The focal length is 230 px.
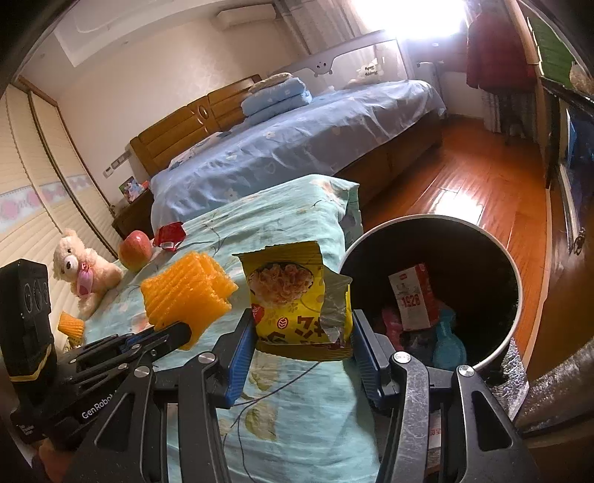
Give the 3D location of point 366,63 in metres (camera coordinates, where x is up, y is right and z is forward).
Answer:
(1.575, 0.536, 1.328)

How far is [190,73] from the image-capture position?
68.01 inches

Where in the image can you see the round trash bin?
[516, 294]

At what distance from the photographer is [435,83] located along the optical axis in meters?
1.33

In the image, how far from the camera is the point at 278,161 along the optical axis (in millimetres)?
661

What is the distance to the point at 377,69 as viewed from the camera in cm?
126.9

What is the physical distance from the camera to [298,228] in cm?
29.6

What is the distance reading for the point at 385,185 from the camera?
104.3 centimetres

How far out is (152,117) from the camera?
67.11 inches

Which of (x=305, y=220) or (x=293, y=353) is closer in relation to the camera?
(x=293, y=353)

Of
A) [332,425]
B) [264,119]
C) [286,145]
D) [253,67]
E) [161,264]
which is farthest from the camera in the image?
[253,67]

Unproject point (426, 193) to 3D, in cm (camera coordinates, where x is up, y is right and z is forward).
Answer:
(31.3, 63.7, 100.6)

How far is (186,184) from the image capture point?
0.60m

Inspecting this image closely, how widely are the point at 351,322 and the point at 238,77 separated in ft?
9.89

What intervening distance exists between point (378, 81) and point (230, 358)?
1.99 m

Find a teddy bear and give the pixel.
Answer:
(84, 269)

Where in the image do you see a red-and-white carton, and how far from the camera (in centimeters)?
(414, 297), 26.7 centimeters

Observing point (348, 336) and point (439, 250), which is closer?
point (348, 336)

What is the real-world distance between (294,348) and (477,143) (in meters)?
1.98

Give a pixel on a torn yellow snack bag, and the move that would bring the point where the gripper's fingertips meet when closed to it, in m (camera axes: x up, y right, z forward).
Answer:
(297, 297), offset (0.017, -0.003, -0.027)

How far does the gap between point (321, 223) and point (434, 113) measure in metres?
1.50
